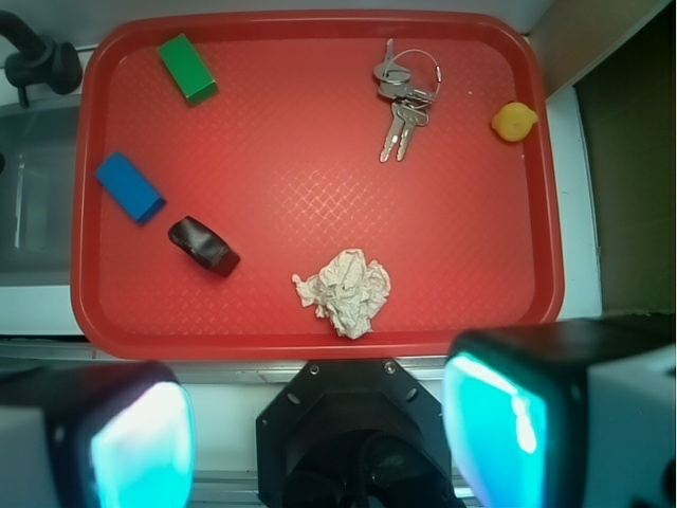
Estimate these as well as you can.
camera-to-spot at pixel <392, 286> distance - 28.5 cm
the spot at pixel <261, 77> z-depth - 30.3 cm
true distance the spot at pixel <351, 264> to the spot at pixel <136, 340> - 18.4 cm
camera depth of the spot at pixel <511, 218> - 29.2 cm
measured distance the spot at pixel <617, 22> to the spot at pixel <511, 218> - 16.1 cm
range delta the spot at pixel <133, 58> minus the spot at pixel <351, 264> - 4.8 cm
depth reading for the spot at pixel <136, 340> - 27.7 cm
